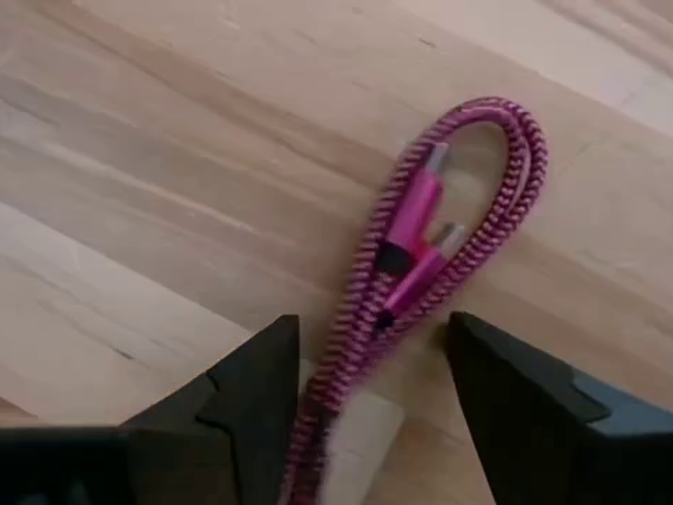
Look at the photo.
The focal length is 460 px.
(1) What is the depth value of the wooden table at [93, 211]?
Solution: Looks like 124 mm.
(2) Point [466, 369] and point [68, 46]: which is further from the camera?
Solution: Looks like point [68, 46].
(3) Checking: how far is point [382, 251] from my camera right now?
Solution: That's 106 mm.
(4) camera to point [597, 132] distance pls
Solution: 115 mm, roughly.
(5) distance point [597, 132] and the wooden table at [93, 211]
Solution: 136 mm or so.
